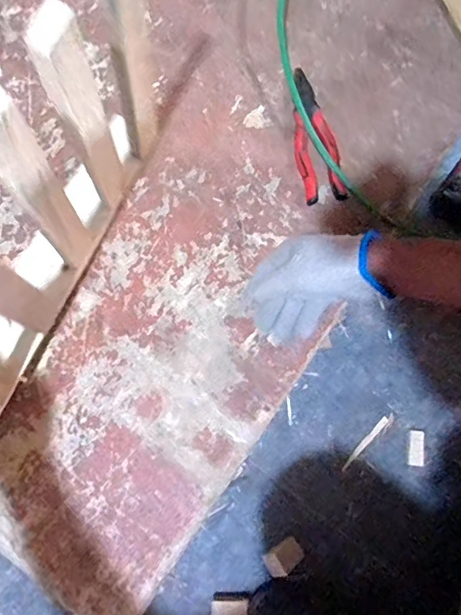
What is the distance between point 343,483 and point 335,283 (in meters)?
0.271

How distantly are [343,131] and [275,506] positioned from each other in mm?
482

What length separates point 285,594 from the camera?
54.3 centimetres

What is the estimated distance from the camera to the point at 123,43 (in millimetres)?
424

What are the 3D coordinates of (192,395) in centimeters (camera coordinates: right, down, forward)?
(-4.5, 10.4, 56.8)

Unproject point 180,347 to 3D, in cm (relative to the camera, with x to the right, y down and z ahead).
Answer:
(-6.2, 4.8, 57.8)

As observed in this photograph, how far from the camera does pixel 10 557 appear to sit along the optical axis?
541 millimetres

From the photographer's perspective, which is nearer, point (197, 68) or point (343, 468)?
point (343, 468)

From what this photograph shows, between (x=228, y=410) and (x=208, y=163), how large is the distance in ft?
1.051

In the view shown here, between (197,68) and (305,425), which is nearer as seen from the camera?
(305,425)

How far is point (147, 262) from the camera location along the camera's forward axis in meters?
0.596

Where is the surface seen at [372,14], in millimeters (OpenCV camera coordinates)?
(202, -417, 648)

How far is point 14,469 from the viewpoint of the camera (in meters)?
0.555

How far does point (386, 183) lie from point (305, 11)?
0.938 feet

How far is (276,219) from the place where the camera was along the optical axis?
1.977ft

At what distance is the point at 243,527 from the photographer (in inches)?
22.09

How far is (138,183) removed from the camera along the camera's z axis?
2.013ft

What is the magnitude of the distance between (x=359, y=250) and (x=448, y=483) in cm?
32.4

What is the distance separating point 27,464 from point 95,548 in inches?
4.85

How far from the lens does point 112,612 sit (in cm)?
52.6

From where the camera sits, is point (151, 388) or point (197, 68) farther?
point (197, 68)
